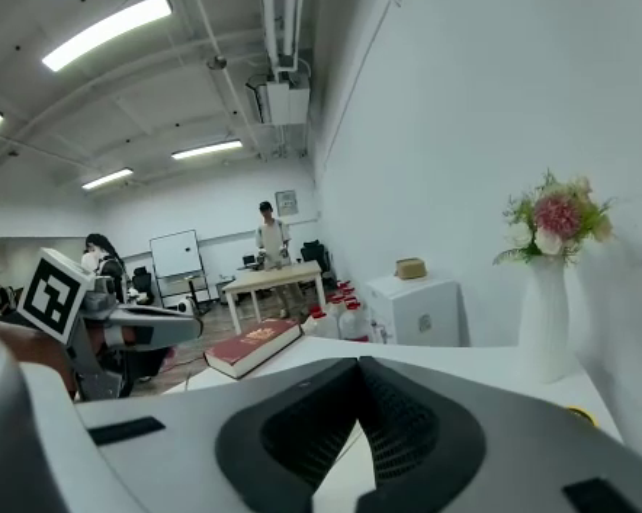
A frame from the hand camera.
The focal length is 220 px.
- Does the camera see the spot at 183,112 from a shorter distance than the spot at 252,176?
= yep
- how about the spot at 478,295, is it farther than 91 cm from the camera
= nope
- So how far away from us is the spot at 182,275 in this picture? [cm] Leave out the unit.
= 478
- How far is the spot at 559,269 to the spot at 252,285? [cm] Leave out the unit.
= 227
- Which is closer to where the photo was taken from, the spot at 559,269 or the spot at 252,285?
= spot at 559,269
- How far is the spot at 542,281 from where the picture was taken? [cm] Leave out the unit.
= 25
